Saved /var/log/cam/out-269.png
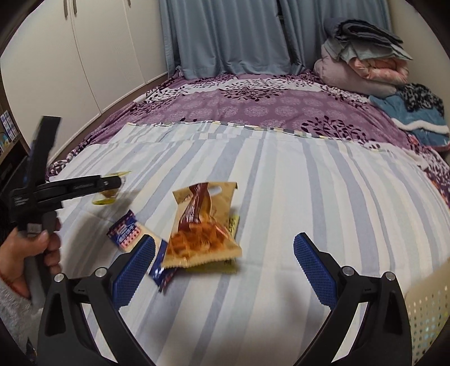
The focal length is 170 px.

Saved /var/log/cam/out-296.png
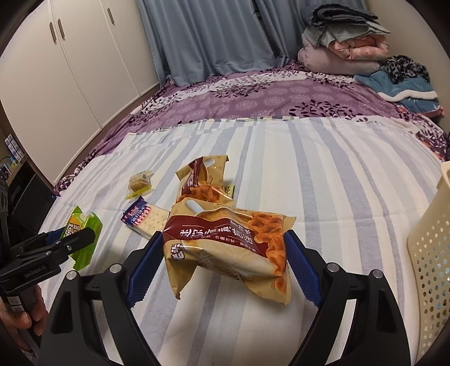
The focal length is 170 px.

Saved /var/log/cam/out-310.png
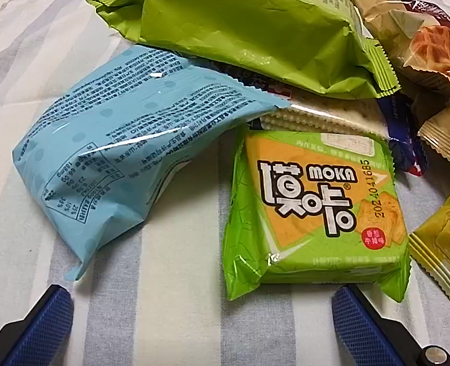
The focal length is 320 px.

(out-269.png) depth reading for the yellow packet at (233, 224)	19.7cm
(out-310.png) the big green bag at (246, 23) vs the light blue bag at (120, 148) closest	The light blue bag
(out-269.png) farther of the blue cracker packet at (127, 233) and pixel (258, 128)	Pixel (258, 128)
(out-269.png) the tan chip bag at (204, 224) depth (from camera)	15.5cm
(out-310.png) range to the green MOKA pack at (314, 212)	10.4cm
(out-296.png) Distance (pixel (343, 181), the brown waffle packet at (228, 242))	20.0cm
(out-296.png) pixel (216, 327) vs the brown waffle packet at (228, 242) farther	Pixel (216, 327)
